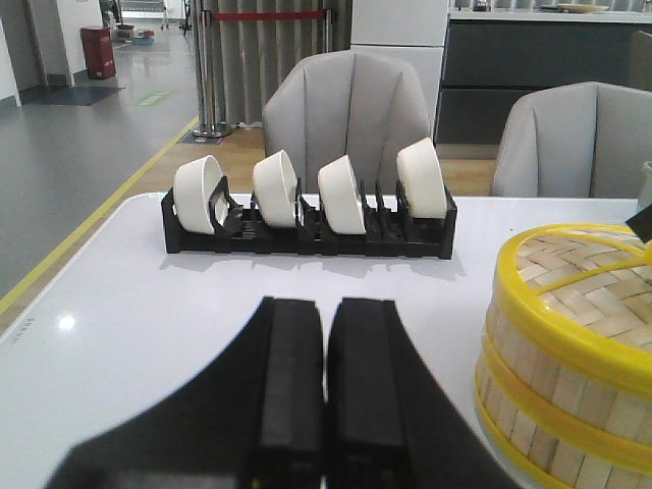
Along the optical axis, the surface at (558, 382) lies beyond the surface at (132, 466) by 0.287 m.
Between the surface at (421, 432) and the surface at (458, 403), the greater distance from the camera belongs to the surface at (458, 403).
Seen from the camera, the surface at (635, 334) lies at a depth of 0.331 m.
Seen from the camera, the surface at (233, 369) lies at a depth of 0.091 m.
